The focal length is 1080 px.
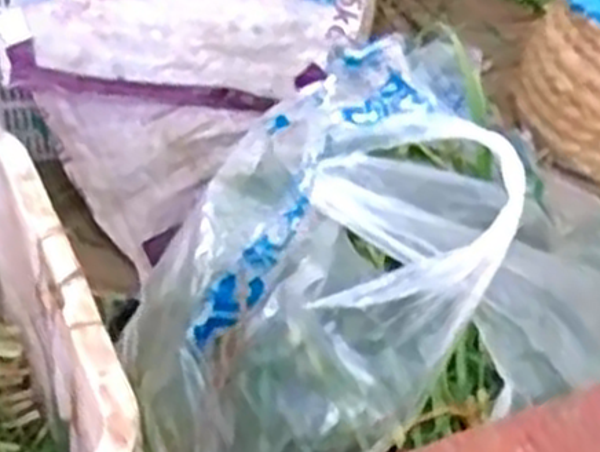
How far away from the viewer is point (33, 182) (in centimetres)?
88.4

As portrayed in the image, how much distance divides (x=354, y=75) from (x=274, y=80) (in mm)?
328

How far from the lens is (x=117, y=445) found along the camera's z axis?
2.172 ft

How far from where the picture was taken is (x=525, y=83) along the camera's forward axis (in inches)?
53.84

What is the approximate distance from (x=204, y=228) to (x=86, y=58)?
389 mm

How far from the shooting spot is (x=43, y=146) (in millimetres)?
1375

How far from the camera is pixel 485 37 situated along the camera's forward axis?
157.2cm

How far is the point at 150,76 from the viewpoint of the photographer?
1.204m

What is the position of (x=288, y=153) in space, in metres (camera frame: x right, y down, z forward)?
(-0.009, -0.056, 0.832)

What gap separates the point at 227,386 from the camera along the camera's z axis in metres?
0.827

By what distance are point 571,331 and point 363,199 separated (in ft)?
0.559

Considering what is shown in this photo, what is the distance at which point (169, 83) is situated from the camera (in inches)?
47.92

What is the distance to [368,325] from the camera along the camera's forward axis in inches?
29.05

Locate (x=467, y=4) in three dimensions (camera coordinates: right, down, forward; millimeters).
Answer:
(251, -332, 1602)

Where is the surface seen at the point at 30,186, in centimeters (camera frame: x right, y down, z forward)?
(-22.3, -3.3, 88.7)
